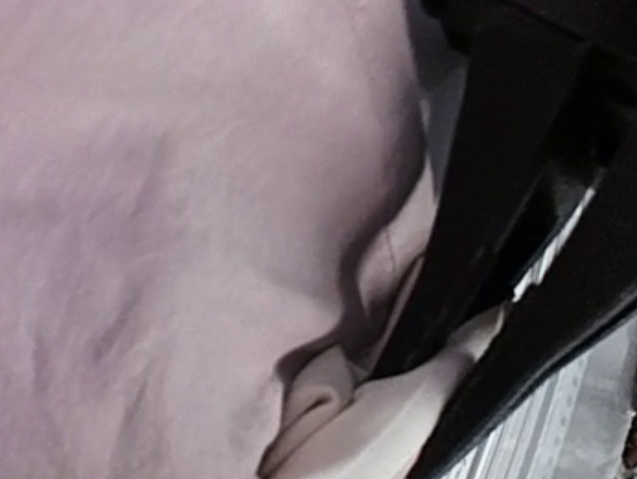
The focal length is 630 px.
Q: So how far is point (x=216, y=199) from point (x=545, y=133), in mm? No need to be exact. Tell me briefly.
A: Around 51 mm, point to point.
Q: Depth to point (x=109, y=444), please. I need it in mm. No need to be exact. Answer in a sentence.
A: Point (x=109, y=444) sits about 75 mm away.
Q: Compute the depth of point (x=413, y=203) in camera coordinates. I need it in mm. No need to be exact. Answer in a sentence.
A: The depth is 118 mm.
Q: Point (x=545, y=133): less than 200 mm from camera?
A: Yes.
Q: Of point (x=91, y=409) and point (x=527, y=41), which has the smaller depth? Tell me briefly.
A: Closer: point (x=91, y=409)
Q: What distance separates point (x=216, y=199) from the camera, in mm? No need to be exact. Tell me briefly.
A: Around 85 mm.
